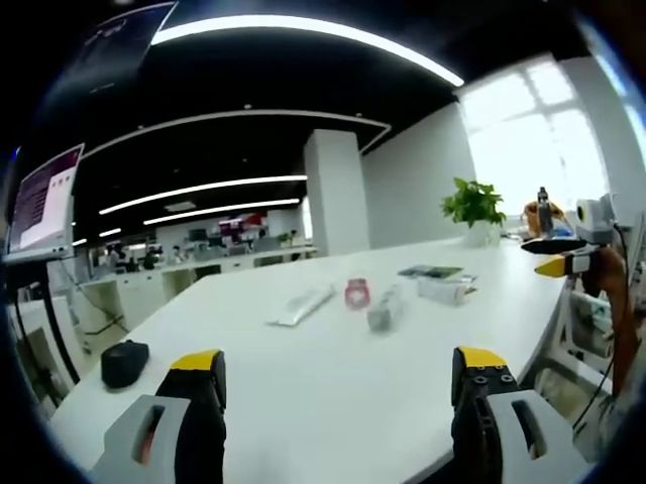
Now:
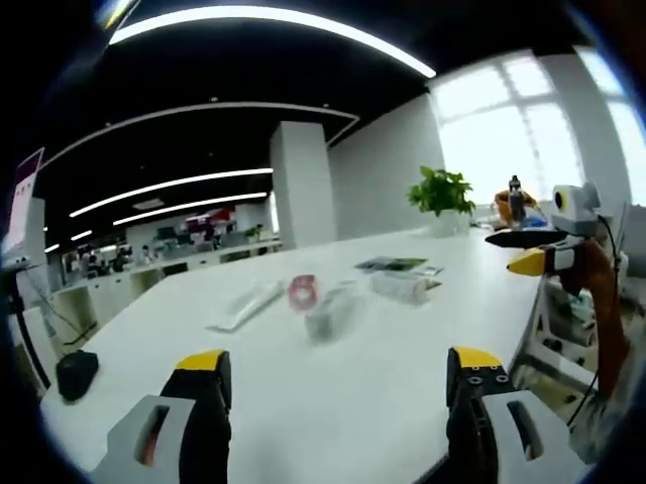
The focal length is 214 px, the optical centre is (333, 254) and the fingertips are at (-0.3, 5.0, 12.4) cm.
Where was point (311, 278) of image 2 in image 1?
[363, 282]
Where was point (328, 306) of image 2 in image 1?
[386, 304]
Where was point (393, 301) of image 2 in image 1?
[435, 304]
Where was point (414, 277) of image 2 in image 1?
[453, 284]
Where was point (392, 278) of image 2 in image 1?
[435, 284]
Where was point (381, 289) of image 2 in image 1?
[425, 293]
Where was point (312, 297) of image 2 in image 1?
[365, 298]
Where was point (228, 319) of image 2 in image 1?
[289, 315]
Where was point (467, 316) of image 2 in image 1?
[501, 318]
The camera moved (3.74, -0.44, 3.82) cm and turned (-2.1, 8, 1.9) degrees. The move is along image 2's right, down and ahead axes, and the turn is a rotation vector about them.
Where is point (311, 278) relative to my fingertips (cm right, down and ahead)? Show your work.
Same point in image 1: (363, 282)
Lens distortion: small
Corrected for the turn = (363, 282) rotated by (2.1, -8, -1.9) degrees = (334, 273)
Parallax in x = 334 - 311 = 23 px
Pixels from centre = 334 - 333 = 1 px
Depth = (focal length · move right - pixels from centre · move ahead) / parallax = (214 · 3.74 - 1 · 3.82) / 23 = (800.36 - 3.82) / 23 = 796.54 / 23 = 34.6 cm
Right of the camera = (x - centre x) · depth / focal length = (311 - 333) · 34.6 / 214 = -3.6 cm
Down from the camera = (y - centre y) · depth / focal length = (278 - 254) · 34.6 / 214 = 3.9 cm
From the fingertips = (right, down, depth) - fingertips = (-3.6, 3.9, 34.6) - (-0.3, 5.0, 12.4) = (-3.3, -1.1, 22.2) cm
Between the fingers? no
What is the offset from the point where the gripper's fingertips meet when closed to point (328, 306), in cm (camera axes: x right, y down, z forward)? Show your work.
Same point in image 1: (386, 304)
Lens distortion: too large to triangulate
Depth ≈ 22.6 cm
Right of the camera = (x - centre x) · depth / focal length = (328 - 333) · 22.6 / 214 = -0.5 cm
Down from the camera = (y - centre y) · depth / focal length = (306 - 254) · 22.6 / 214 = 5.5 cm
From the fingertips = (right, down, depth) - fingertips = (-0.5, 5.5, 22.6) - (-0.3, 5.0, 12.4) = (-0.2, 0.5, 10.2) cm
Between the fingers? no
